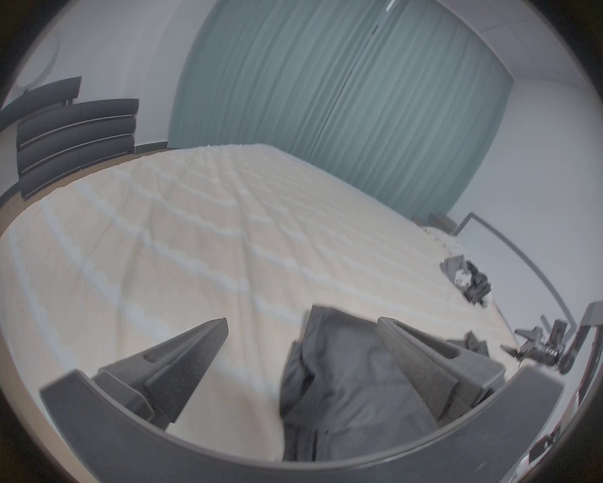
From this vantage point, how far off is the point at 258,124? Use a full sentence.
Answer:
Looking through the camera, the point at 258,124 is about 1375 millimeters away.
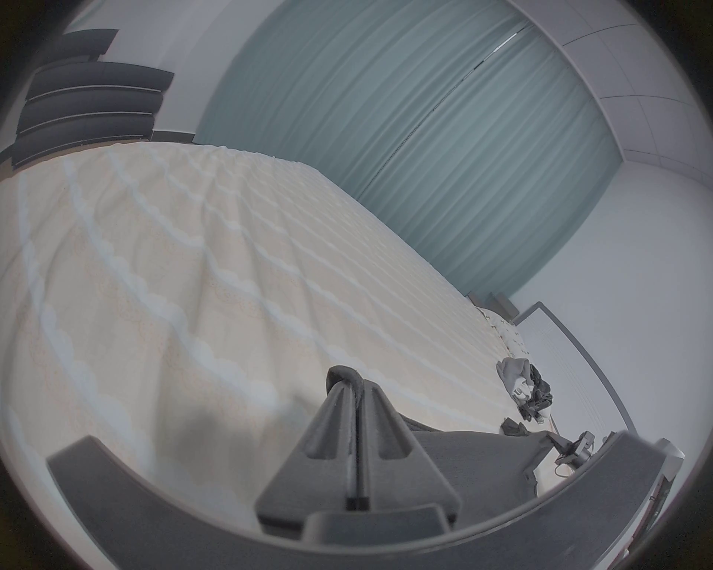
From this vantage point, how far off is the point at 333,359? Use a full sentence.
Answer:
Looking through the camera, the point at 333,359 is about 189 millimeters away.
